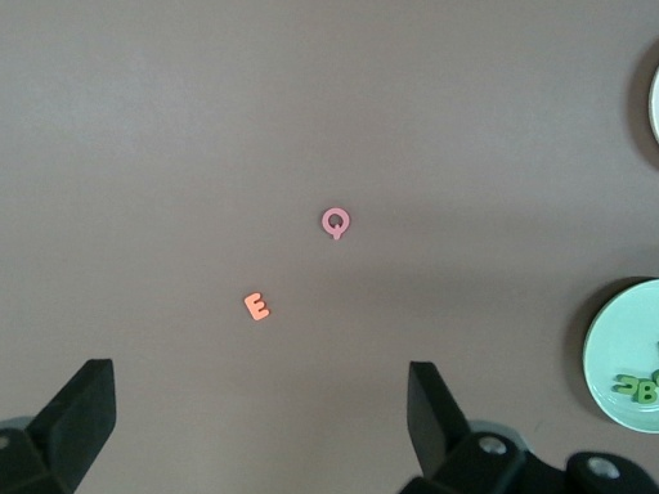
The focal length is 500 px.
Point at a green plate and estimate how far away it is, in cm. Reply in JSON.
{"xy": [658, 310], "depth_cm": 63.2}
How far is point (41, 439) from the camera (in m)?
0.114
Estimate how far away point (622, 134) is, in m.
0.615
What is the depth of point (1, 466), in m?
0.097
